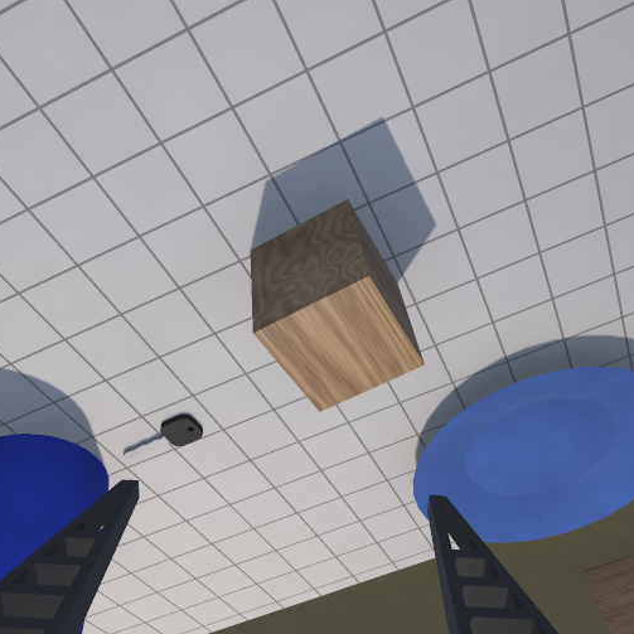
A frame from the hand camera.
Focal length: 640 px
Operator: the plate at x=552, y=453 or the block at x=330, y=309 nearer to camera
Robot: That's the block.
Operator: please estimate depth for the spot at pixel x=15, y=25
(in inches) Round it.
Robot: I'd say 9 in.
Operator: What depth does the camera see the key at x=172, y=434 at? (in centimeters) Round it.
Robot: About 35 cm from the camera.
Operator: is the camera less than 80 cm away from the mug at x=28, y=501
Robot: yes
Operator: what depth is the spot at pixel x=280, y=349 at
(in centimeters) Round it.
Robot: Approximately 25 cm.
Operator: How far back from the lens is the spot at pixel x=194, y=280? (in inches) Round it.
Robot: Around 11 in.
